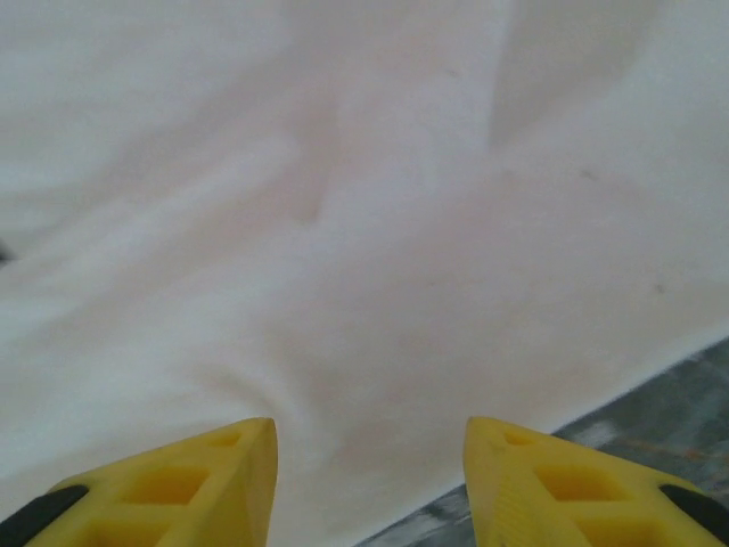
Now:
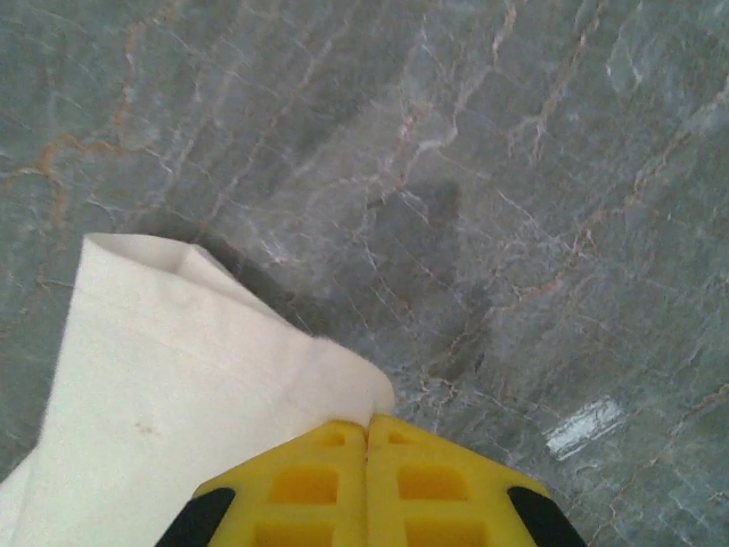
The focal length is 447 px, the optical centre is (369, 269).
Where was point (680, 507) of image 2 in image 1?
out of view
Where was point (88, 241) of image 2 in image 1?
out of view
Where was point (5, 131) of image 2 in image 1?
out of view
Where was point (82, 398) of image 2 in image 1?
out of view
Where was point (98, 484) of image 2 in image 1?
out of view
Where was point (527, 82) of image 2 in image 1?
out of view
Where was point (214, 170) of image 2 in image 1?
out of view
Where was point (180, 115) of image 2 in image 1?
out of view
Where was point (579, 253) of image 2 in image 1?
out of view
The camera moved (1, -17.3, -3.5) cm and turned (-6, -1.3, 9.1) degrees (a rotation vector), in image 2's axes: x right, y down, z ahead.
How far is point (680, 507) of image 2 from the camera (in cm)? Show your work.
Match in image 1: out of view, so can't triangulate
Depth by eye ≈ 13.9 cm
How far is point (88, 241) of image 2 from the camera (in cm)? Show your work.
Match in image 1: out of view, so can't triangulate
Depth by eye ≈ 12.7 cm
